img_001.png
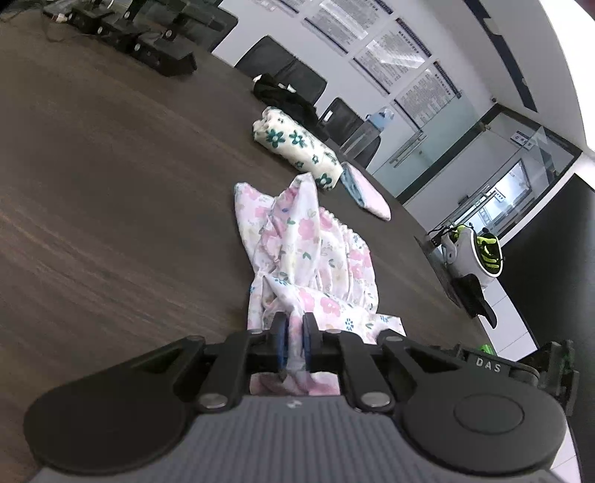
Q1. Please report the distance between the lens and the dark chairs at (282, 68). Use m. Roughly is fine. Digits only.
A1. 1.2

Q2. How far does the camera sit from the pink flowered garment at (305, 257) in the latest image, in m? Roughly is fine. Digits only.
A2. 0.2

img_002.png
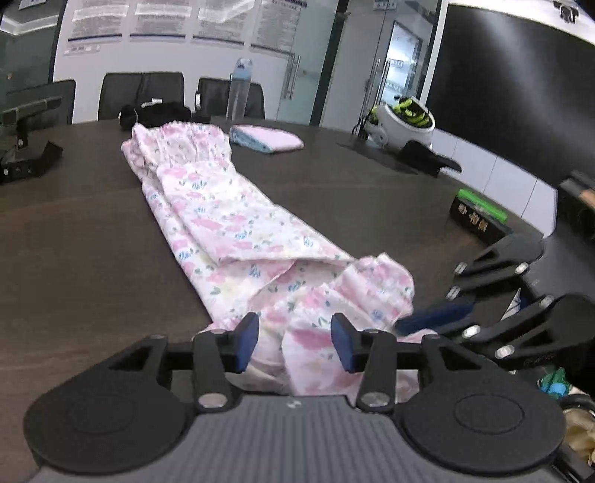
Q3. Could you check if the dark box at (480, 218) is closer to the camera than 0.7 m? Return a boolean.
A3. true

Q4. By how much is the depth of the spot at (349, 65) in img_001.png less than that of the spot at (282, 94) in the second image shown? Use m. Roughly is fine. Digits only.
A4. 0.6

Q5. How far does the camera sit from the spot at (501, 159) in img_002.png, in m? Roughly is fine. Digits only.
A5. 1.7

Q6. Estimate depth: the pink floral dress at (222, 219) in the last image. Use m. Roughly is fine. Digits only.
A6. 0.3

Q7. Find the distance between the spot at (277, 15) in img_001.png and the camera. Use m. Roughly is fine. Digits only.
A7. 2.0

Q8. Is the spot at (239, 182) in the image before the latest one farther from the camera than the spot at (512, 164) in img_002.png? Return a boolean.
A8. false

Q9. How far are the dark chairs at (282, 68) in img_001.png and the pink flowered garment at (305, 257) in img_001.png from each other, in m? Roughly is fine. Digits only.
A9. 1.4

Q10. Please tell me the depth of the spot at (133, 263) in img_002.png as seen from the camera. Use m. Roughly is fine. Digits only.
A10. 0.2

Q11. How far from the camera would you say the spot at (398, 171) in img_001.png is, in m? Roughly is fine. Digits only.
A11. 3.3

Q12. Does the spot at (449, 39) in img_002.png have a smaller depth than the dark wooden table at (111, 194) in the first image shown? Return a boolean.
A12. false

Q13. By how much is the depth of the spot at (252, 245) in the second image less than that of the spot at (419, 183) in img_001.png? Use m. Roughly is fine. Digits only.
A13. 3.2

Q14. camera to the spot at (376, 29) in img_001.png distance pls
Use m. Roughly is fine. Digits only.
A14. 2.2

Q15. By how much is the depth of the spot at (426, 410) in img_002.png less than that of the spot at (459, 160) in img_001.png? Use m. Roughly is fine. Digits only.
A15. 3.1

